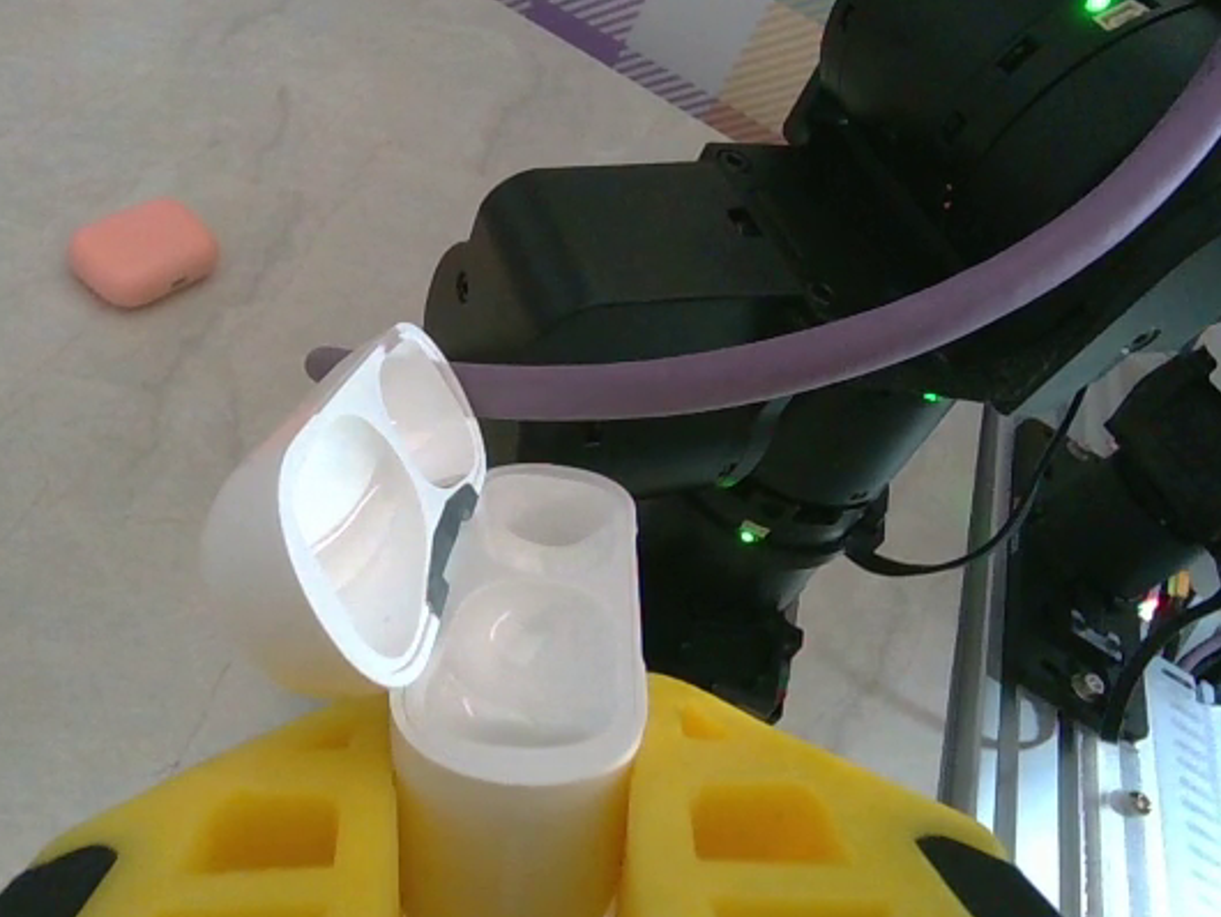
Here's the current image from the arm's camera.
Question: To lose sight of the lid as quickly as possible by panning, which way should the camera go, left or right?
1. left
2. right
Answer: 2.

Question: If the lid is the target, which direction of camera turn would correct the aim, left or right?
1. left
2. right
Answer: 1.

